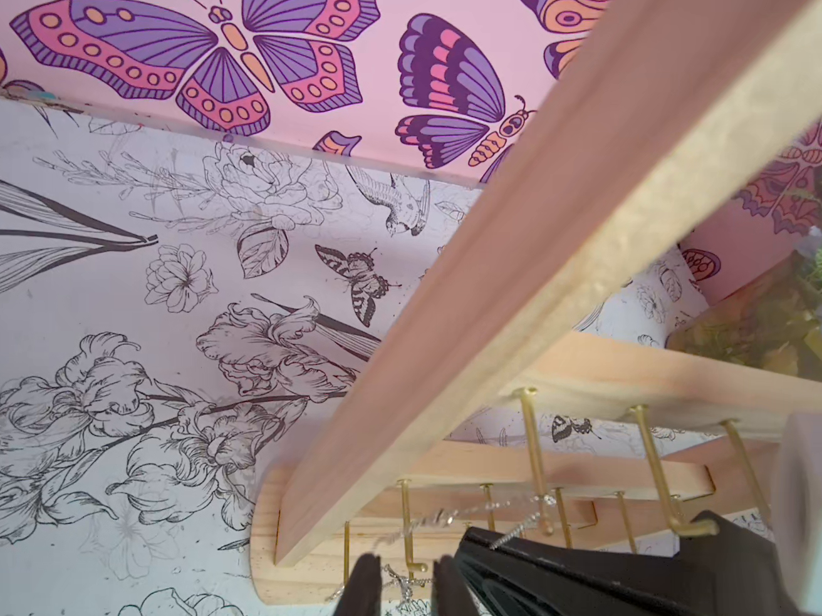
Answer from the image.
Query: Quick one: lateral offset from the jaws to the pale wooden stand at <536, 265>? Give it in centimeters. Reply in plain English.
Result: For the fingers to line up with the pale wooden stand at <536, 265>, the hand should shift 2.5 centimeters to the right.
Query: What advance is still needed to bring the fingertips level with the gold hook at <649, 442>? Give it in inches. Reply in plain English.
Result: The approach-axis offset between the TCP and the gold hook at <649, 442> is 1.8 inches.
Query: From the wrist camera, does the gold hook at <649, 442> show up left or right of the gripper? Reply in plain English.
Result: Horizontally, the gold hook at <649, 442> is offset from the gripper to the right.
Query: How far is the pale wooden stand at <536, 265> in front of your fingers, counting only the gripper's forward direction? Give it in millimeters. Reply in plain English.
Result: Along the tool axis, the pale wooden stand at <536, 265> sits beyond the tool tip by 18 millimeters.
